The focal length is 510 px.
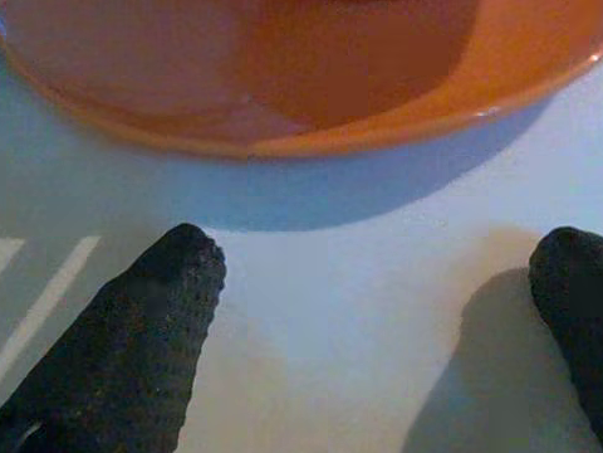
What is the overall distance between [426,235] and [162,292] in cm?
6.1

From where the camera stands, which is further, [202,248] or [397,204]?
[397,204]

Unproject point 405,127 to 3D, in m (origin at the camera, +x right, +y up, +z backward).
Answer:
(0.024, 0.023, -0.115)

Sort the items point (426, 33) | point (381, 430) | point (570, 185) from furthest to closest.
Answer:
point (426, 33), point (570, 185), point (381, 430)

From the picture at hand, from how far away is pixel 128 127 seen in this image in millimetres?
135

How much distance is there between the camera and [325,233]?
0.12 m

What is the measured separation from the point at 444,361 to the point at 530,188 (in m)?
0.05

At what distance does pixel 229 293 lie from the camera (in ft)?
0.38

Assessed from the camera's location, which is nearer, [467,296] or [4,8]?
[467,296]

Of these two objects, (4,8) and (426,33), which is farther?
(4,8)

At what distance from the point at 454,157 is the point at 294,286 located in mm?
51

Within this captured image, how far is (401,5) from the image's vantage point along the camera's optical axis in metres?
0.15

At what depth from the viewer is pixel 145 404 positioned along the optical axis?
0.228 ft

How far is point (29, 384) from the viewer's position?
0.06 meters

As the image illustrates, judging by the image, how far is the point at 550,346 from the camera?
0.09m

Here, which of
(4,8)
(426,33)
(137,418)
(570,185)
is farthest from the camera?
(4,8)

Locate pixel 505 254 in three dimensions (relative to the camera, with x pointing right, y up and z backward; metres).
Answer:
(0.044, -0.006, -0.107)

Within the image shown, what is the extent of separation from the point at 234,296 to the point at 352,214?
0.109 ft

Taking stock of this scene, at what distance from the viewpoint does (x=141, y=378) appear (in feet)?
0.23

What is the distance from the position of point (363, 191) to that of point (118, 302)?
0.07 m

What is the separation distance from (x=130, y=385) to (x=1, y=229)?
96 millimetres

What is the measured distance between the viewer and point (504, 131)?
0.414 ft

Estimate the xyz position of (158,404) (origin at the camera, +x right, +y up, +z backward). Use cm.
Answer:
(-2.0, -2.5, -7.3)
